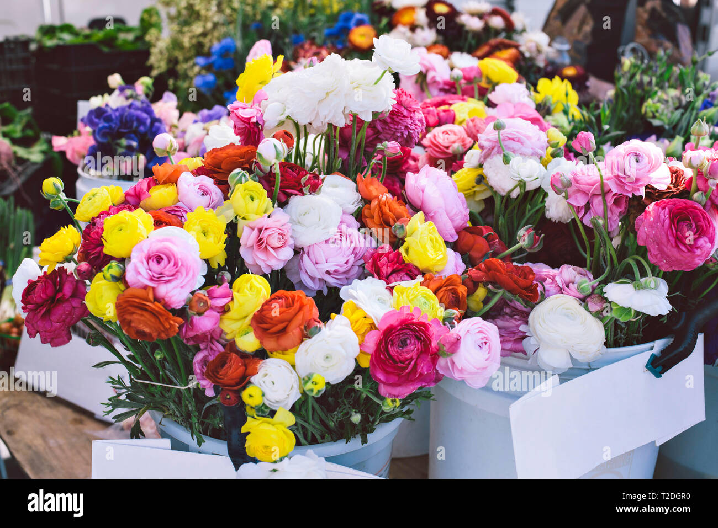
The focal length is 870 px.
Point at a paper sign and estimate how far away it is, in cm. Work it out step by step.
Location: (605, 415)
Edges: (513, 448), (701, 379)
Size in pixels = √((701 − 513)² + (448 − 379)²) = 200 px
True size ≈ 22.9 cm
Depth = focal length × true size ÷ size in pixels = 870 × 22.9 ÷ 200 = 99.6 cm
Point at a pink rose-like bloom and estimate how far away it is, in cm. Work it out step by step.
Location: (404, 351)
Edges: (392, 398), (416, 308)
Size in pixels = √((416 − 392)² + (398 − 308)²) = 93 px
True size ≈ 9.3 cm
Depth = focal length × true size ÷ size in pixels = 870 × 9.3 ÷ 93 = 87.0 cm
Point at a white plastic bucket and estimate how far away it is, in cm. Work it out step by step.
Location: (330, 449)
Edges: (159, 432), (390, 452)
Size in pixels = √((390 − 159)² + (452 − 432)²) = 232 px
True size ≈ 26.2 cm
Depth = focal length × true size ÷ size in pixels = 870 × 26.2 ÷ 232 = 98.2 cm
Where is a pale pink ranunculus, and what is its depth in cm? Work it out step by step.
Location: (437, 200)
Edges: (417, 173), (459, 230)
Size in pixels = √((459 − 417)² + (230 − 173)²) = 71 px
True size ≈ 8.2 cm
Depth = focal length × true size ÷ size in pixels = 870 × 8.2 ÷ 71 = 100.5 cm
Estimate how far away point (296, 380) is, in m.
0.882
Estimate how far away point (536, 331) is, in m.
0.977
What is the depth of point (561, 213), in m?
1.039
